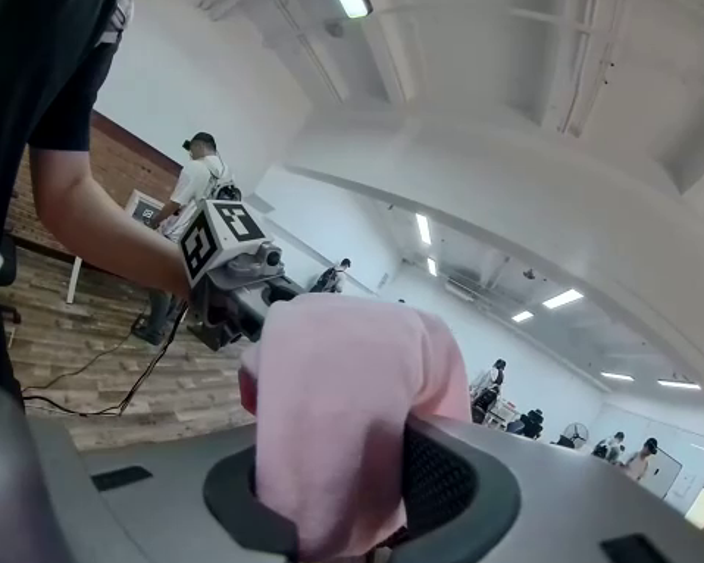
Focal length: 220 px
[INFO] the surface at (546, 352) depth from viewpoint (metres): 4.3
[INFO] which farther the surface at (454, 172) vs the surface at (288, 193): surface at (288, 193)
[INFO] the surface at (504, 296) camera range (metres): 4.9
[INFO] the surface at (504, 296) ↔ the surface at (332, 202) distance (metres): 4.7
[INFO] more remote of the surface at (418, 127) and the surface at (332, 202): surface at (332, 202)
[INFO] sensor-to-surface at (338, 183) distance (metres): 2.3
